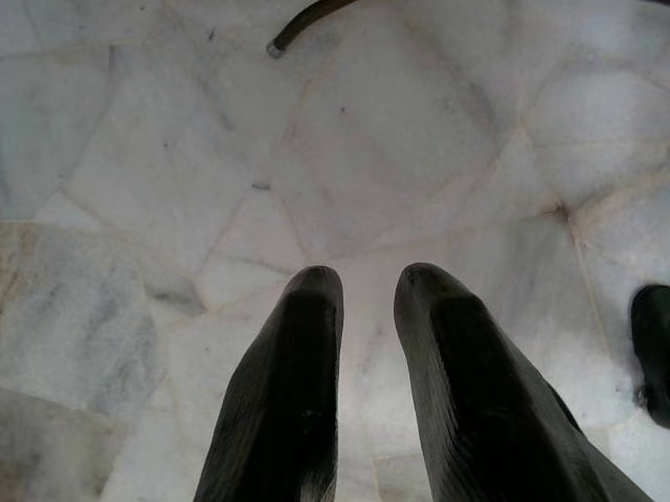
Q: What's the distance between the surface at (223, 327) and the surface at (207, 396) (mm)? Just the number.
A: 125
Q: What distance separates the surface at (115, 321) from the camera (mm)? Just the number.
A: 784
Q: Is the distance from the camera to the surface at (223, 327) smaller than the distance from the camera to the surface at (653, 341)?
A: nope
Q: am i right that the surface at (150, 294) is further from camera than the surface at (405, 319)
A: yep
Q: Give me the direct distance from the surface at (150, 294) to the surface at (405, 319). I need it in mm. Just the number.
A: 768
Q: Straight-line distance, the surface at (115, 321) to the surface at (146, 309) (mm)? Just the number.
A: 69
Q: Let me know the depth of the surface at (146, 309). I need it in mm. Just the number.
A: 770
Q: How much distance separates the camera from the surface at (207, 396) (mm)? Just the number.
A: 742
